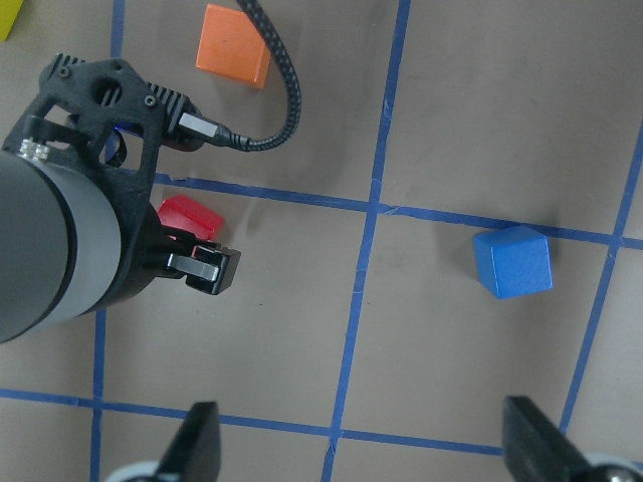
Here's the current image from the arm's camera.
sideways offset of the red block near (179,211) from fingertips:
Left by 133 millimetres.
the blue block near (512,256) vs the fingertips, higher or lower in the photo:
Higher.
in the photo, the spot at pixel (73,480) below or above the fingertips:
Below.
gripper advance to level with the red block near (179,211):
237 millimetres.
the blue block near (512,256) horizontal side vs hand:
Right.
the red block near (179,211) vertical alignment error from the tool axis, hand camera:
Up by 57 millimetres.
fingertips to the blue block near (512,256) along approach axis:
242 millimetres.
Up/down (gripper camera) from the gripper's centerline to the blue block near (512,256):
Up.
